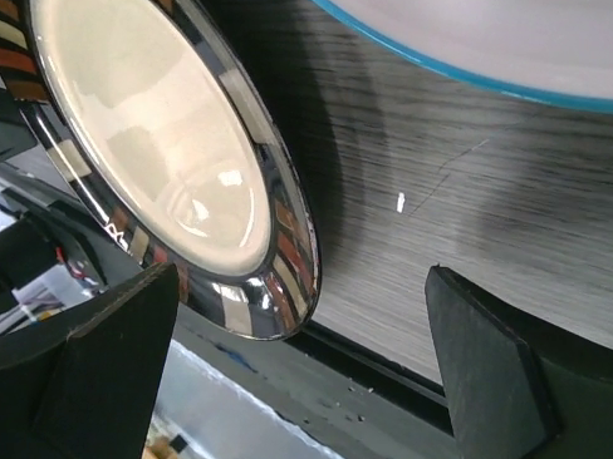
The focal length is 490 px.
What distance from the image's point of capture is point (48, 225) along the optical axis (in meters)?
0.510

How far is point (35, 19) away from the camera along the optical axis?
0.742 ft

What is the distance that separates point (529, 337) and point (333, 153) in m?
0.099

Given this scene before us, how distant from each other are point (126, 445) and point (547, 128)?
0.394ft

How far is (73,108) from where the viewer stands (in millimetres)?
266

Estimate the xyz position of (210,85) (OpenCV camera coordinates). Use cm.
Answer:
(-3.5, -5.3, 17.9)

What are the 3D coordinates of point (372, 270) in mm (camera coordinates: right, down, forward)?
(26, 16, 196)

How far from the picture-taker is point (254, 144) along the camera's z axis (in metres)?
0.161

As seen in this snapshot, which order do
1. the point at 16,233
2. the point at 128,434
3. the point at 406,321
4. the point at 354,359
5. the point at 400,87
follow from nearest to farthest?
the point at 128,434 → the point at 400,87 → the point at 406,321 → the point at 354,359 → the point at 16,233

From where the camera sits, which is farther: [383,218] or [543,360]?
[383,218]

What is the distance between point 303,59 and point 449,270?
0.255ft

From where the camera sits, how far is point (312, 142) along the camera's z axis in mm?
173

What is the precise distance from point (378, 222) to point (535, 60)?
94 mm

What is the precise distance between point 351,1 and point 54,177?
0.396m

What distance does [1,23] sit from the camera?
0.766 feet

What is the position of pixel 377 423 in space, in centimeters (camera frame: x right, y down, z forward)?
(4.0, 11.0, 28.1)

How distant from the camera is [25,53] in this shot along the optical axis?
0.816 feet

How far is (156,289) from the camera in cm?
12.7

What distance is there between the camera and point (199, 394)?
0.550 metres

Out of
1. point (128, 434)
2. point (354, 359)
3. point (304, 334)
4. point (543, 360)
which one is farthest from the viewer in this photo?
point (304, 334)

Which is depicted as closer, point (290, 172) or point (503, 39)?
point (503, 39)

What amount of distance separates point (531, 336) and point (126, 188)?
9.78 inches

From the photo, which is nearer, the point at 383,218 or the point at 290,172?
the point at 290,172
